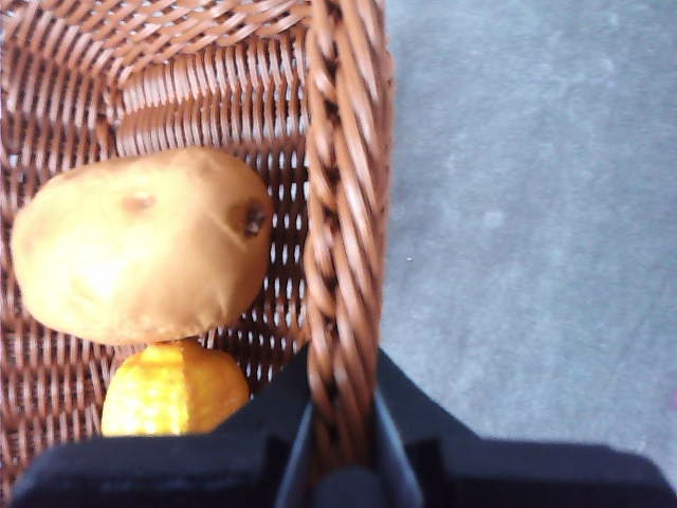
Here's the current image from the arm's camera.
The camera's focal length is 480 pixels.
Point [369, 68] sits 91 mm from the camera.
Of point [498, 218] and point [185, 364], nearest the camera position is point [185, 364].
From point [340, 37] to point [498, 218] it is 205 mm.
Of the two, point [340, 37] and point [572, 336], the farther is point [572, 336].
